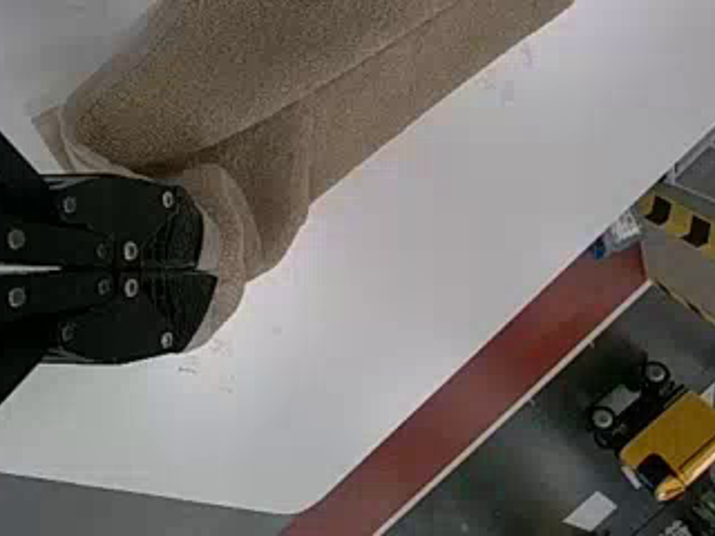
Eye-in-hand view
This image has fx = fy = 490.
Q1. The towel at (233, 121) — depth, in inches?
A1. The camera is 10.8 in from the towel at (233, 121).

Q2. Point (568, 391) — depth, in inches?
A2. The camera is 127.9 in from point (568, 391).

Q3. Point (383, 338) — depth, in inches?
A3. The camera is 19.8 in from point (383, 338).

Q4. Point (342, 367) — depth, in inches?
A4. The camera is 19.7 in from point (342, 367).

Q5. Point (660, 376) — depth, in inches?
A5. The camera is 141.4 in from point (660, 376).

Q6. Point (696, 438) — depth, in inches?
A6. The camera is 127.9 in from point (696, 438).

